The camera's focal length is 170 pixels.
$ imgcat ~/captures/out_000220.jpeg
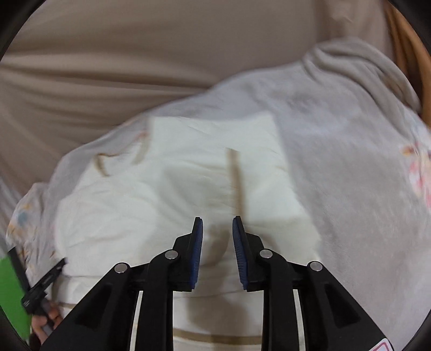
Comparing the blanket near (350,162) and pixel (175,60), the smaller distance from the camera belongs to the blanket near (350,162).
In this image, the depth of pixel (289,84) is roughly 28.4 cm.
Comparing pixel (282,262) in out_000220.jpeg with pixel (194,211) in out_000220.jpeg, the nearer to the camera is pixel (282,262) in out_000220.jpeg.
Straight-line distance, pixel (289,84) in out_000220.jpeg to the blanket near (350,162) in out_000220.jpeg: 21.4 cm.
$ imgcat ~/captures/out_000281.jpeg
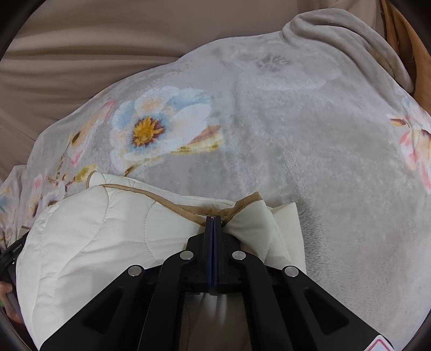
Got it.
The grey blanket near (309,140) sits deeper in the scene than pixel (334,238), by 5.2 cm.
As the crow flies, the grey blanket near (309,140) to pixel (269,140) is 4.3 cm.
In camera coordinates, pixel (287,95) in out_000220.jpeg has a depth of 27.1 cm.
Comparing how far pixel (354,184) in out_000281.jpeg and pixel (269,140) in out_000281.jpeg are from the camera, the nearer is pixel (354,184) in out_000281.jpeg.
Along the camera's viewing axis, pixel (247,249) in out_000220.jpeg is 8.6 cm out.
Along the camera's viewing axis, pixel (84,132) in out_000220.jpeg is 39.2 cm out.
